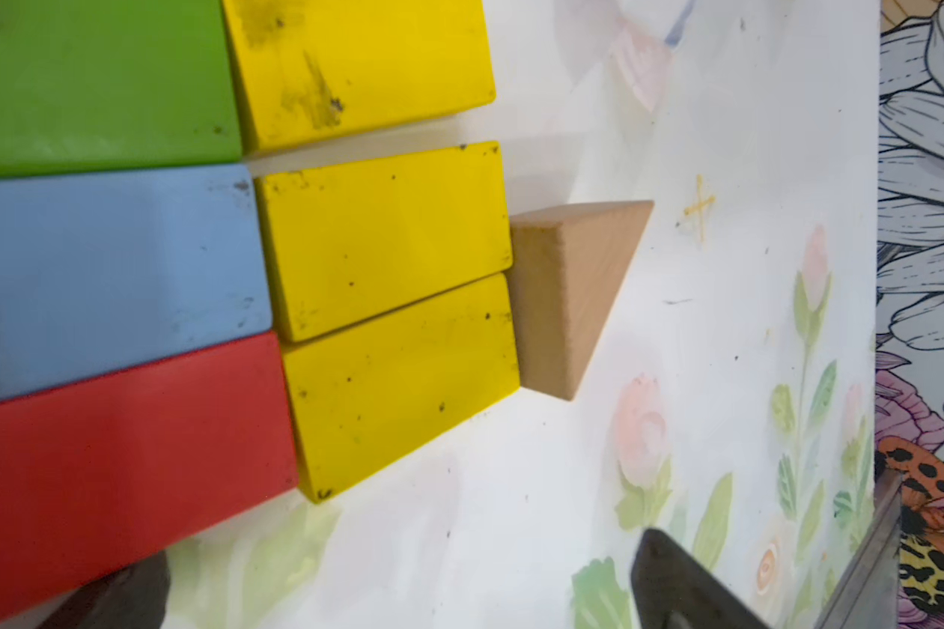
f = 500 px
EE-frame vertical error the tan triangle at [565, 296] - 3.1 centimeters up
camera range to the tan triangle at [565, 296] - 11.9 centimeters
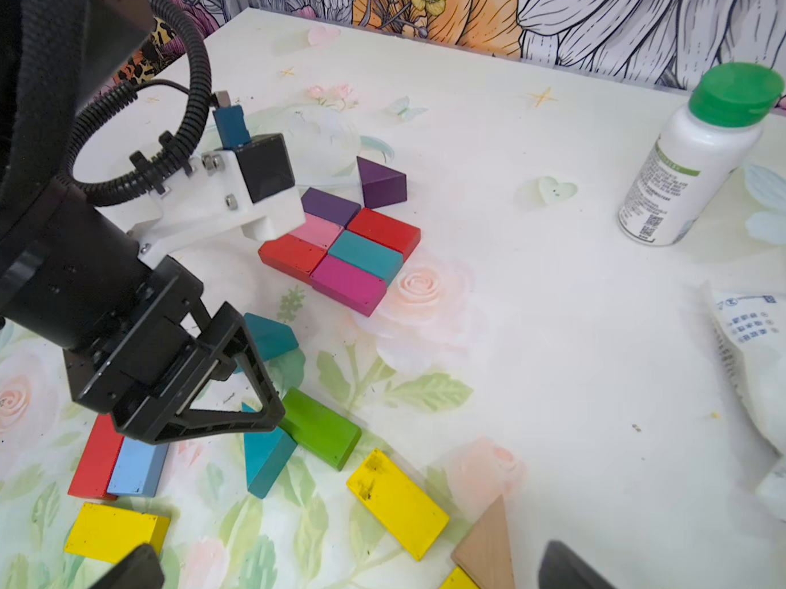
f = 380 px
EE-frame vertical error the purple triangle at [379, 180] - 5.3 centimeters up
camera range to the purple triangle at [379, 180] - 35.1 centimeters
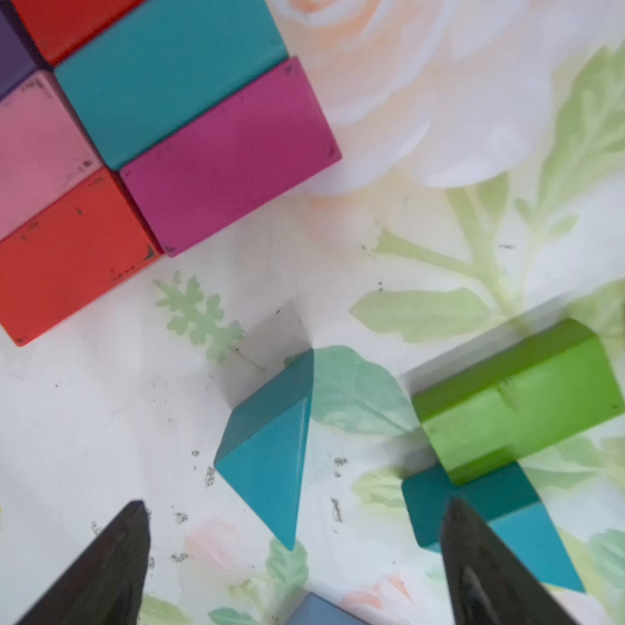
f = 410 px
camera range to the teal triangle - 12.6 centimeters
